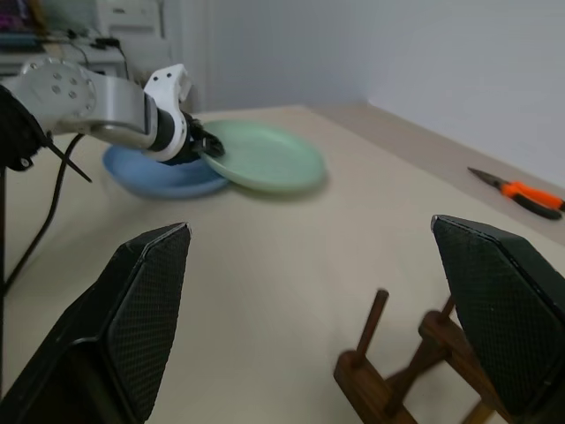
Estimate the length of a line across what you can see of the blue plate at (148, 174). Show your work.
True size ≈ 15.7 cm
Edge pixels: (105, 167), (223, 186)
Size in the image = √((223 − 105)² + (186 − 167)²) = 120 px
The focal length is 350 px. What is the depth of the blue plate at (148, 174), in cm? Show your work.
Distance = focal length × true size / size in the image = 350 × 15.7 / 120 = 45.8 cm
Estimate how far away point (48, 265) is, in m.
0.314
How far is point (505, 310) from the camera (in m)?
0.070
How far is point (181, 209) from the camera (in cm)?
40.7
